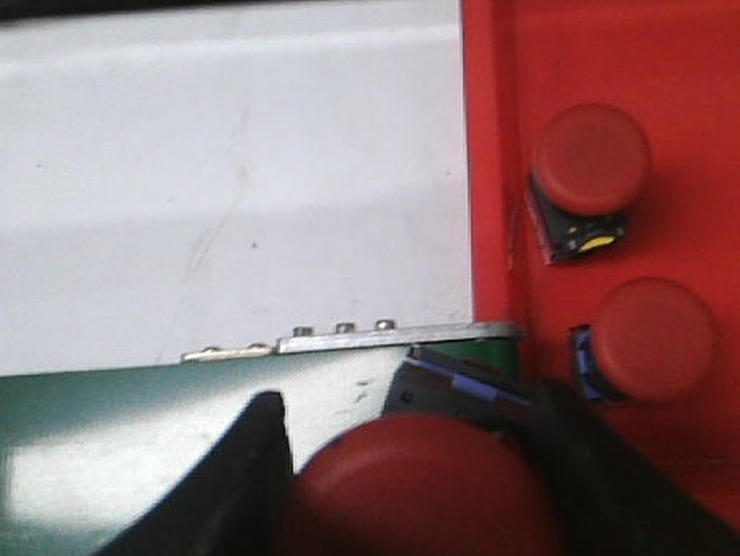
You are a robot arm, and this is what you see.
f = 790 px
[request] From where this photo was taken, how far away is pixel (24, 473)?
[reply] about 261 mm
[request] Does the camera see pixel (106, 4) from a shorter distance than pixel (636, 353)?
[reply] no
[request] Is pixel (487, 329) less than 500 mm from the camera?
[reply] yes
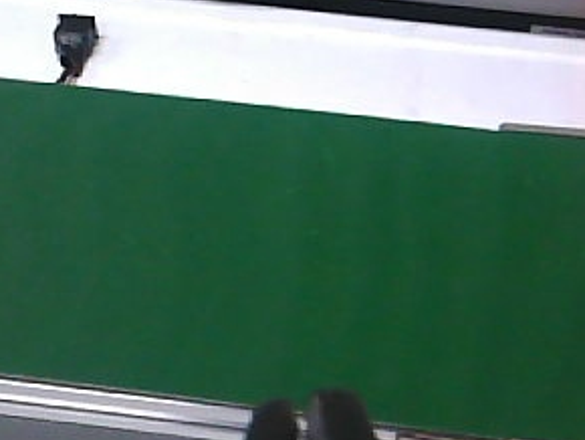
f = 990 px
[request] From where this photo was taken, how far away is pixel (352, 79)?
[reply] about 544 mm
[request] Is pixel (172, 352) less than 500 mm from the camera?
[reply] yes
